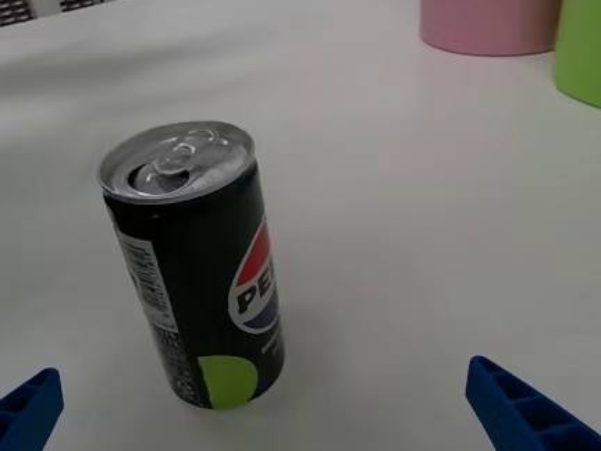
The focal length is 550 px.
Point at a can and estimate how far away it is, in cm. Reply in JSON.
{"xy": [196, 265], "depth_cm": 17.4}
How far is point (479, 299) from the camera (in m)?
0.25
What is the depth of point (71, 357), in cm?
25.1
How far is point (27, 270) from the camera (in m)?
0.31
